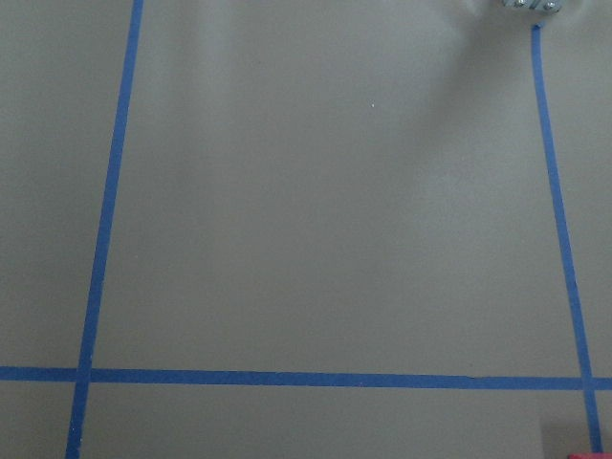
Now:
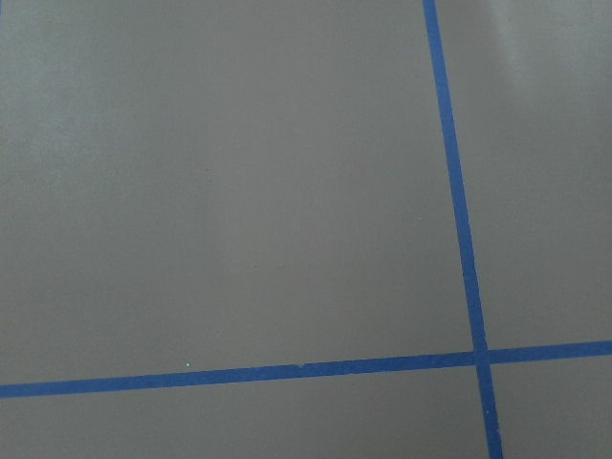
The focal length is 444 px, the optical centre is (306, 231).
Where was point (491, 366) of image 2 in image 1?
[90, 384]
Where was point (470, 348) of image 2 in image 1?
[75, 365]
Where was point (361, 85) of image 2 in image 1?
[47, 105]
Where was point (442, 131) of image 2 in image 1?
[108, 158]
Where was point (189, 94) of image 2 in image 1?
out of view
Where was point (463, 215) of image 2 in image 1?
[105, 238]
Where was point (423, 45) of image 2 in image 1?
[114, 80]
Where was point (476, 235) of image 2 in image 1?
[112, 258]
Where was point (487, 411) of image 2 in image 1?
[73, 428]
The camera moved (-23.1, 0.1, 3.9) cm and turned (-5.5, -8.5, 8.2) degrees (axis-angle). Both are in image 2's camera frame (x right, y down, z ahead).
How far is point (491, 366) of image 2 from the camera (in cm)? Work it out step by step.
Match in image 1: (90, 384)
Lens distortion: small
With the camera's turn undone = (90, 384) rotated by (5.5, 8.5, -8.2) degrees = (190, 353)
Parallax in x = 190 - 491 = -301 px
Pixels from centre = 190 - 306 = -116 px
Depth = (focal length * move right - pixels from centre * move ahead) / parallax = (444 * (-23.1) - (-116) * 3.9) / (-301) = (-10256.4 - (-452.4)) / (-301) = -9804 / (-301) = 32.6 cm
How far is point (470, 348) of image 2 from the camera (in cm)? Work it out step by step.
Match in image 1: (75, 365)
Lens distortion: small
With the camera's turn undone = (75, 365) rotated by (5.5, 8.5, -8.2) degrees = (174, 338)
Parallax in x = 174 - 470 = -296 px
Pixels from centre = 174 - 306 = -132 px
Depth = (focal length * move right - pixels from centre * move ahead) / parallax = (444 * (-23.1) - (-132) * 3.9) / (-296) = (-10256.4 - (-514.8)) / (-296) = -9741.6 / (-296) = 32.9 cm
